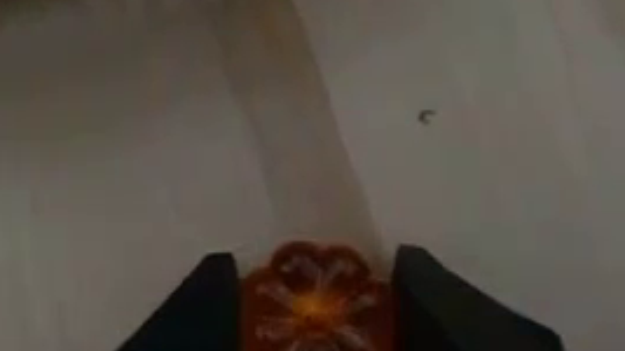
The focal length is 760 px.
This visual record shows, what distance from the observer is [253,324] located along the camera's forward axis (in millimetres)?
103

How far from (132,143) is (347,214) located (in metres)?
0.034

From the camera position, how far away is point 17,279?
0.110 m

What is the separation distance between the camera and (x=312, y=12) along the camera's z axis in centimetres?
12.0

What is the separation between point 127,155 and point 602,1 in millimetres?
77

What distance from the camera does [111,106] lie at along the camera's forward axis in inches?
4.58

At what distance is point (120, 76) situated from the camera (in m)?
0.117

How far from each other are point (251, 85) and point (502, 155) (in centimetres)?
3.9

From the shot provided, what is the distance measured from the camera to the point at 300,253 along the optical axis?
4.10 inches

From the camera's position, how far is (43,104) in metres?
0.116

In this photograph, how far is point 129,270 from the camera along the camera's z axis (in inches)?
4.37

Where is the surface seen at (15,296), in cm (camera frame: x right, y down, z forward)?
(-4.4, 1.8, 11.0)

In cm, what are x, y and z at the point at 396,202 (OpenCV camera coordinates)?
(1.2, 0.4, 11.3)

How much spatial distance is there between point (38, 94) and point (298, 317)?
5.4 centimetres

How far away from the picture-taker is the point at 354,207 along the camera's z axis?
113mm

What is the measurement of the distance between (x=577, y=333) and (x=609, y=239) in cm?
1.4

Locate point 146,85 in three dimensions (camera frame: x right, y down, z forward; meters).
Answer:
(-0.026, -0.014, 0.117)
